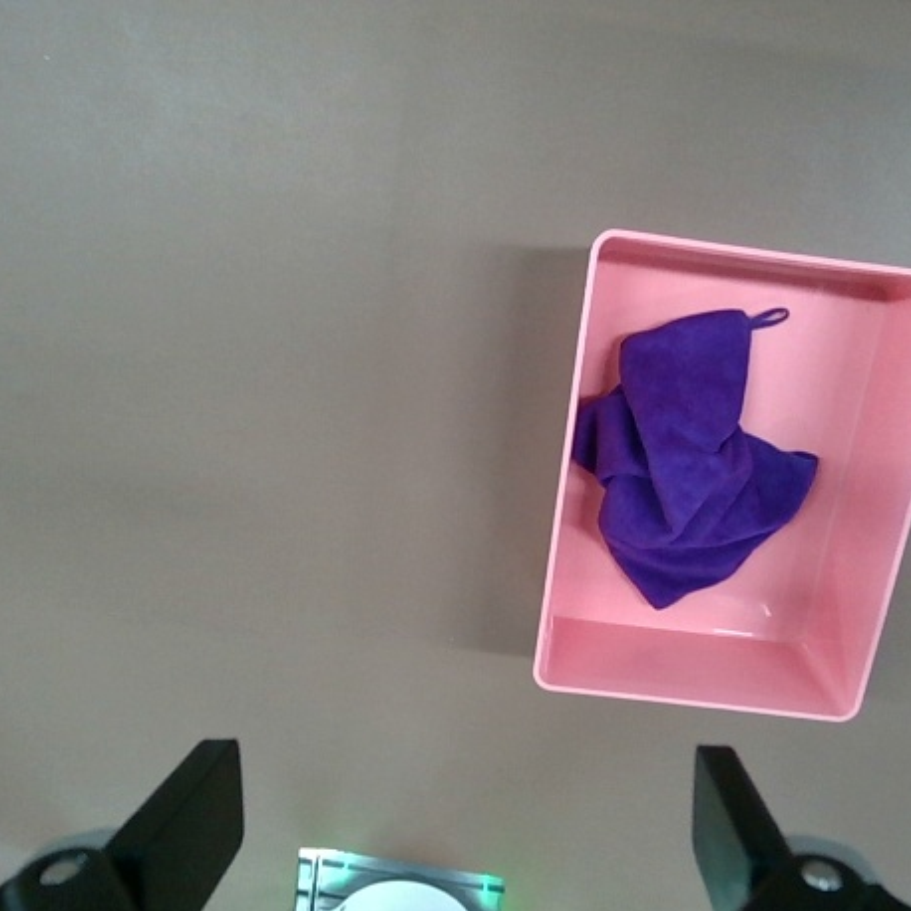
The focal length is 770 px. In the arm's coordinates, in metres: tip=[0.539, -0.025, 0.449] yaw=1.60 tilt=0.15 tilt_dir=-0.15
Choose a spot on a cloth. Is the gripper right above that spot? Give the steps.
Cloth: pixel (701, 488)
Spot straight below the gripper: (520, 406)
Offset right in the picture ~ 0.131 m
Offset up in the picture ~ -0.052 m
Picture right, in the arm's axes = (cos(yaw), sin(yaw)) = (cos(1.60), sin(1.60)) = (-0.029, 1.000)
Picture up, in the arm's axes = (-sin(yaw), cos(yaw)) = (-1.000, -0.029)
Move = offset right * picture right + offset up * picture up = 0.131 * (-0.029, 1.000) + (-0.052) * (-1.000, -0.029) = (0.048, 0.133) m
Target = tip + move = (0.539, -0.025) + (0.048, 0.133) = (0.587, 0.108) m
Distance to move = sqrt(0.048**2 + 0.133**2) = 0.141 m
Lined up (within 0.02 m)? 0.141 >= 0.02, so no
